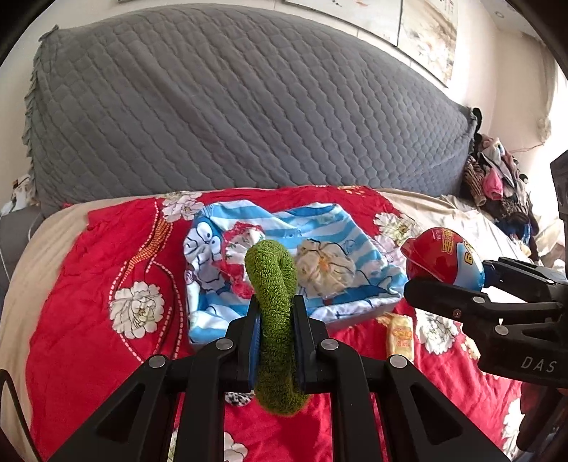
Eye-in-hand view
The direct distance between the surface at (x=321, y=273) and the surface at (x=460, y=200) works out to 1.309 meters.
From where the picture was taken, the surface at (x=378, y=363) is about 0.067 meters away.
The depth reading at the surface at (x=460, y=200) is 1.044 meters.
